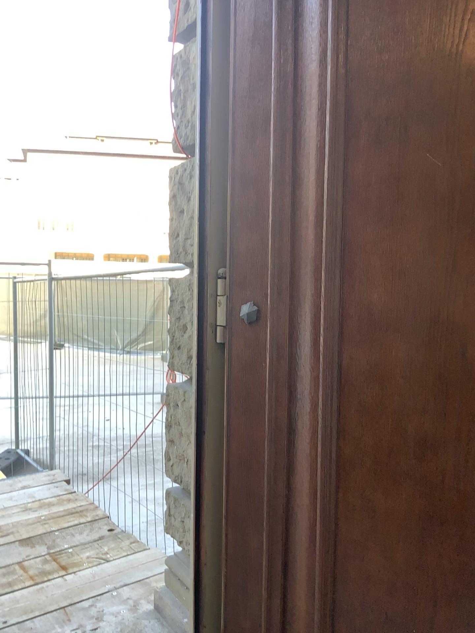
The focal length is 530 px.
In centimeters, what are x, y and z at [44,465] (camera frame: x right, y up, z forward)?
(-166, -134, 455)

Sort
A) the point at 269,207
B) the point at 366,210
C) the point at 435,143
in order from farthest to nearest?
1. the point at 269,207
2. the point at 366,210
3. the point at 435,143

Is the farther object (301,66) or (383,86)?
(301,66)

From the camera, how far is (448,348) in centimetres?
129

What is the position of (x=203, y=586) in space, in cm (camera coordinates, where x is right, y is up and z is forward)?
(-11, -88, 169)

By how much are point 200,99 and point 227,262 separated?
53 centimetres

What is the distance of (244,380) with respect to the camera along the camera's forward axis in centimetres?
157

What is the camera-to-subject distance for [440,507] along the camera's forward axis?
1.31 m

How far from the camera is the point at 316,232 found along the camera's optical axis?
143 centimetres

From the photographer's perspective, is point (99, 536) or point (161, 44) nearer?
point (161, 44)

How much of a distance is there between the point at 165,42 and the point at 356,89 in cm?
136

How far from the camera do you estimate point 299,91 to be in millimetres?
1441

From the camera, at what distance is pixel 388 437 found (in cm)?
137

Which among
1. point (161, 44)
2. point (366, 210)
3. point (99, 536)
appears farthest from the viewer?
point (99, 536)

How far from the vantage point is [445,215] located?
128 cm

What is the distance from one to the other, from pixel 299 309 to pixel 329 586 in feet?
2.50

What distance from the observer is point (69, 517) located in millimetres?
3543

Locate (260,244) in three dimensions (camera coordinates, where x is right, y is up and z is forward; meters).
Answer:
(0.07, 0.19, 1.53)

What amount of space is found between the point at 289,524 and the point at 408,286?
74 cm

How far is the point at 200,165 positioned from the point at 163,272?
899 mm

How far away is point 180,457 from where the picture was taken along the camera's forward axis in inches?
94.6

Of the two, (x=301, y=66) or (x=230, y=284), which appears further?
(x=230, y=284)

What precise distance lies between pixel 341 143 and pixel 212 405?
2.82 feet
